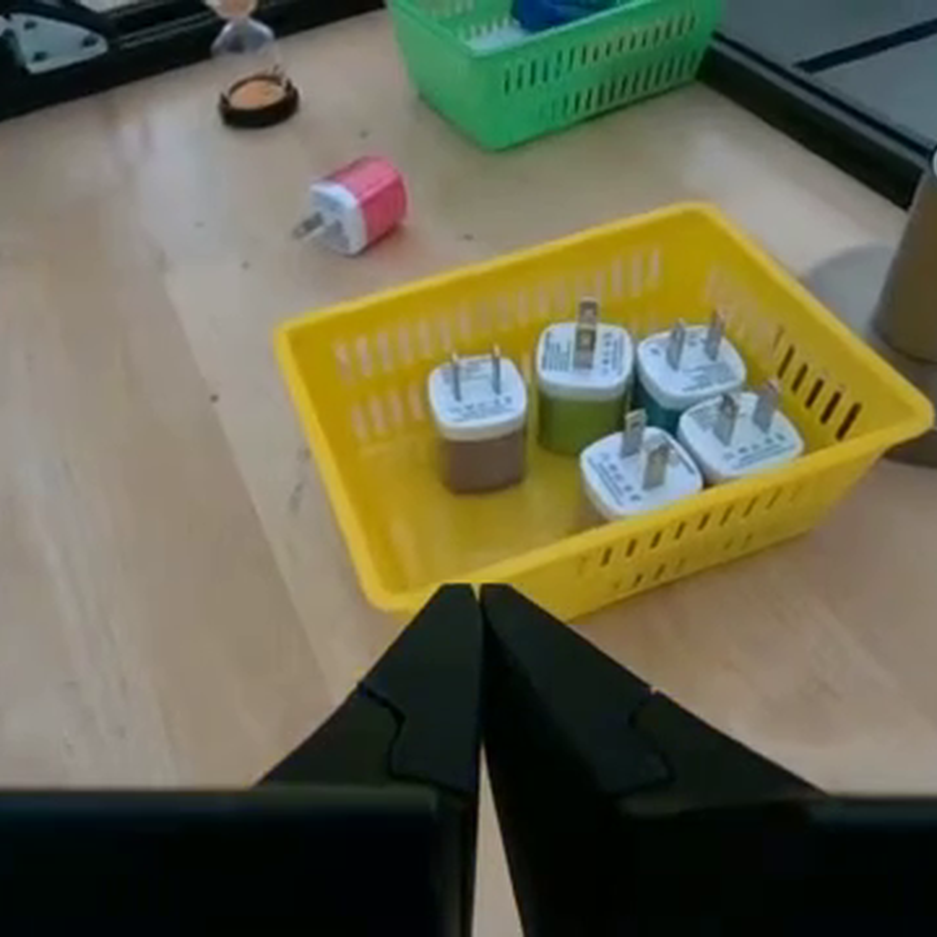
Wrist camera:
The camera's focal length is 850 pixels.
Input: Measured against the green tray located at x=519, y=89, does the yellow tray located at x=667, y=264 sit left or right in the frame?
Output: Right
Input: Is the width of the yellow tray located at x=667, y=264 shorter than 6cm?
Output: Nope
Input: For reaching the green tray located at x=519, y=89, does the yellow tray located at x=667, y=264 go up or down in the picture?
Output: Up
